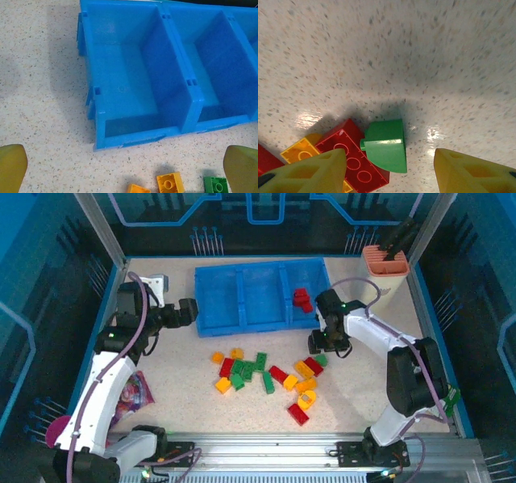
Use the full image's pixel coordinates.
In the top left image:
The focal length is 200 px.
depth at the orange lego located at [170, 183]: 327mm
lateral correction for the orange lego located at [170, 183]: right
